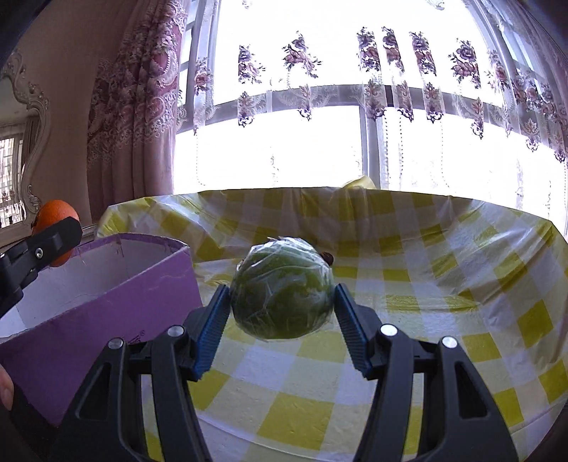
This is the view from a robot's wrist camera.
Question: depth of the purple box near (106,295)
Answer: 14.9 centimetres

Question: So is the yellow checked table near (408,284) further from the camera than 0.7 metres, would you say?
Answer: No

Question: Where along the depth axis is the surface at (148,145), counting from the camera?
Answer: 53.2 centimetres

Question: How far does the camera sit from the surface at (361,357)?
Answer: 6.9 centimetres

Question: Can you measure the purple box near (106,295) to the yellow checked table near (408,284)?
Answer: 46.6 centimetres

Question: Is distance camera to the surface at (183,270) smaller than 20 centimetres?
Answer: No

